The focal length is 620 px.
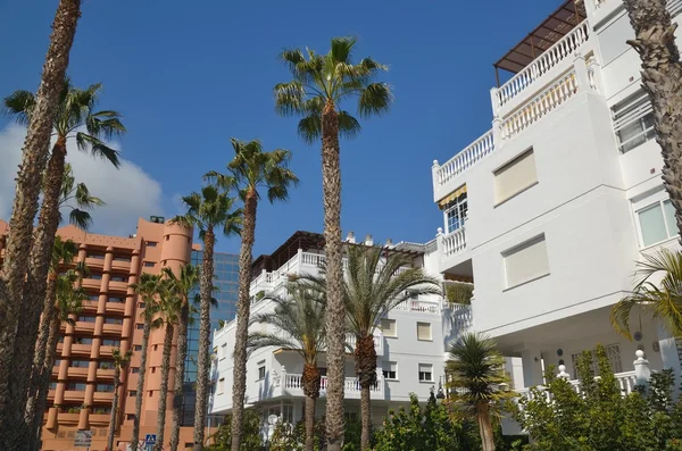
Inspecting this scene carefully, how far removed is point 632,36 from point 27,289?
1868 cm

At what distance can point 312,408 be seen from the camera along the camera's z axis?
96.7 ft

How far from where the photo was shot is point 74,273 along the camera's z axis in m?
40.2

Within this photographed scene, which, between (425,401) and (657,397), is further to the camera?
(425,401)

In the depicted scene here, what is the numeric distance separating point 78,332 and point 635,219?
64829 millimetres

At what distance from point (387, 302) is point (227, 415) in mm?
23631

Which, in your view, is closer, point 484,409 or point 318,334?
point 484,409

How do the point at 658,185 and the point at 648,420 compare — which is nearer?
the point at 648,420

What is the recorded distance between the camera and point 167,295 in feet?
148

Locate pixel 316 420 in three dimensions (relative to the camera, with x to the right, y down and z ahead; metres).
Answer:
(-1.37, 10.96, 34.84)

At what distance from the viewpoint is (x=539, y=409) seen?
1481 centimetres

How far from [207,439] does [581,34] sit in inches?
1528

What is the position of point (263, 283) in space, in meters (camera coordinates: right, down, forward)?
(-5.28, 3.93, 42.12)

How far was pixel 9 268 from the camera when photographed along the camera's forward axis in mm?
12516

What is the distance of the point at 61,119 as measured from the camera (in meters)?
19.8

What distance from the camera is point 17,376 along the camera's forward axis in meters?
15.0

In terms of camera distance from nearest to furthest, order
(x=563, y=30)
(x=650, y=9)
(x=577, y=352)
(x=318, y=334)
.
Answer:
(x=650, y=9)
(x=577, y=352)
(x=563, y=30)
(x=318, y=334)

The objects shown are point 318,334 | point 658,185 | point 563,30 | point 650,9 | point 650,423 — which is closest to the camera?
point 650,9

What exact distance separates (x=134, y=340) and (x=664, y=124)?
229ft

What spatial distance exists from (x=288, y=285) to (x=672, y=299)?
2108cm

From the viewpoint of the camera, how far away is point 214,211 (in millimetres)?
32094

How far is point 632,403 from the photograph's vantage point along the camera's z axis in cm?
1348

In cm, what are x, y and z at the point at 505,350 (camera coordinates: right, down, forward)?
(572, 435, 2164)
